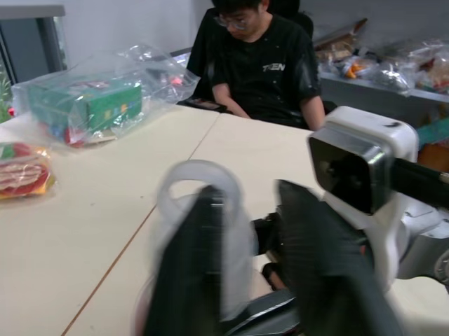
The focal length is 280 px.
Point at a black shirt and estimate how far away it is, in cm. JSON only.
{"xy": [270, 73], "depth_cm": 104.7}
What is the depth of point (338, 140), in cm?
13.8
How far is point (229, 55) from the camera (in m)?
1.08
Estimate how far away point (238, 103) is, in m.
1.13
